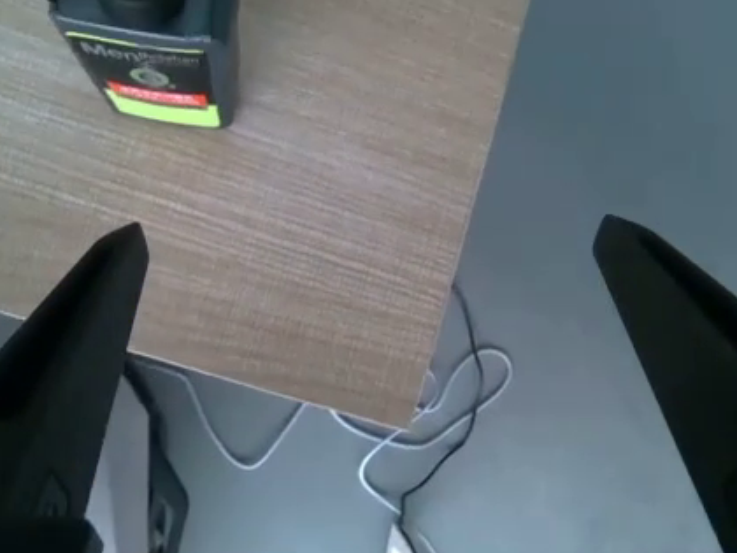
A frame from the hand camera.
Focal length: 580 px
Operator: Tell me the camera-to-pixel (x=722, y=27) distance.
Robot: Approximately 49.2 inches.
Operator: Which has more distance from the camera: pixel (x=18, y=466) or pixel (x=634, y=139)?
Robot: Looks like pixel (x=634, y=139).
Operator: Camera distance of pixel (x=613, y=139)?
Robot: I'd estimate 46.1 inches.
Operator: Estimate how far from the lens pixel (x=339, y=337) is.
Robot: Somewhere near 12.3 inches.
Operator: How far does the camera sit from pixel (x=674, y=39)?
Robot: Depth: 48.1 inches.
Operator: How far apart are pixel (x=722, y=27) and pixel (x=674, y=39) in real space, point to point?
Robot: I get 4.7 inches.
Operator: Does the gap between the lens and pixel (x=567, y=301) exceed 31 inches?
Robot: yes
